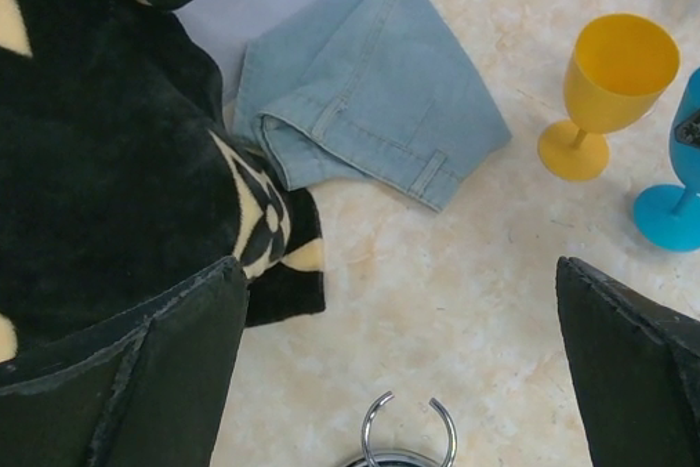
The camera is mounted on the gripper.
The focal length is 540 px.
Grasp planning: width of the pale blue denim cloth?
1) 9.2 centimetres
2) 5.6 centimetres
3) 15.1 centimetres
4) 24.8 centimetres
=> 4
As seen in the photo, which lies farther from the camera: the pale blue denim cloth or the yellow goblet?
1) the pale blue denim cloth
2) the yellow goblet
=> 1
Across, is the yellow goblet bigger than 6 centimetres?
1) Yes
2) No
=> 1
